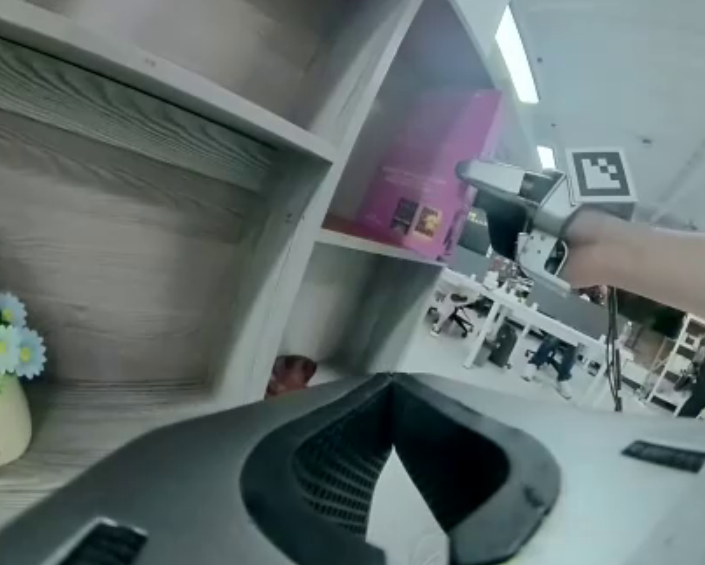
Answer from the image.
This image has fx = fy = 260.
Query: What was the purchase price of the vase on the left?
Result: The purchase price cannot be determined from the photo.
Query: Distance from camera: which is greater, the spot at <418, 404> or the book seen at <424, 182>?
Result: The book seen at <424, 182>.
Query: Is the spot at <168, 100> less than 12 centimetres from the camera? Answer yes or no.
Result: No.
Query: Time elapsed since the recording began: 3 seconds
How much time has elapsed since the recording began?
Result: 3 seconds
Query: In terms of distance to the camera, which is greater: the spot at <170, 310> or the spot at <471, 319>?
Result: The spot at <471, 319>.
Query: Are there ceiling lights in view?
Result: Yes, ceiling lights are visible in the upper part of the photo.
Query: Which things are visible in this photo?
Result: The photo shows wooden shelving, a pink book or box, flowers in a vase, a reddish-brown object, an arm with a gripper device, a black-and-white marker, desks, chairs and ceiling lights.
